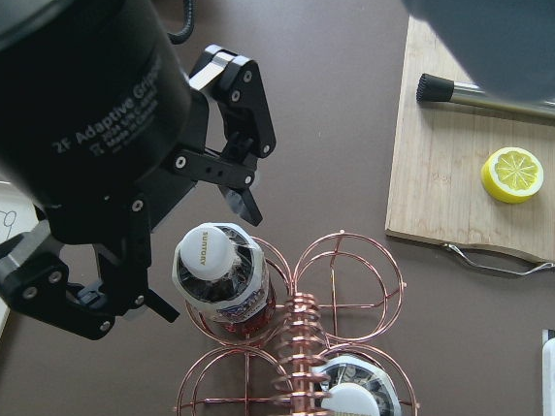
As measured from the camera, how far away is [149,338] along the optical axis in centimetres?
45.2

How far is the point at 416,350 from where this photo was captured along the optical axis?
0.45m

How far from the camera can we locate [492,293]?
0.47 meters

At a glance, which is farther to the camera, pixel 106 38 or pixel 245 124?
pixel 245 124

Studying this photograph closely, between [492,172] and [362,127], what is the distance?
5.99 inches

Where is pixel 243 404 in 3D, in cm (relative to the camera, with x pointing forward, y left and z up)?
(43.0, 3.3, -18.8)

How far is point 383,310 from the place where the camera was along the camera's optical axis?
464 millimetres

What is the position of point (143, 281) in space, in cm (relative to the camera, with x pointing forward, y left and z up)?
(20.7, 6.2, -3.4)

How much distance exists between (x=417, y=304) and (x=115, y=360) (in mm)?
309

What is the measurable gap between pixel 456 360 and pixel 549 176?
232mm

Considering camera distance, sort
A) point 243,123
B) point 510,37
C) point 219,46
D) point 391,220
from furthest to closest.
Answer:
point 219,46
point 391,220
point 243,123
point 510,37

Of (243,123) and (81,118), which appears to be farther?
(243,123)

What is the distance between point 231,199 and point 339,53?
38.4 centimetres

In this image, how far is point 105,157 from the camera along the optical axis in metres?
0.14

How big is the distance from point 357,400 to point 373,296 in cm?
16.8

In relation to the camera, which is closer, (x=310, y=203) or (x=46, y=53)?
(x=46, y=53)

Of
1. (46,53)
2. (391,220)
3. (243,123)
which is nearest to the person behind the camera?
(46,53)

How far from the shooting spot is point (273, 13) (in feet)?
2.01

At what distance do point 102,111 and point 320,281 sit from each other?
370mm

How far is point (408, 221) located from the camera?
484 millimetres

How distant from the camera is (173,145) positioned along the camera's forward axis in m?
0.17

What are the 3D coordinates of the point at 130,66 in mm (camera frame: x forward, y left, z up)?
(136, 44, 43)

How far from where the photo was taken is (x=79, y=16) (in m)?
0.12
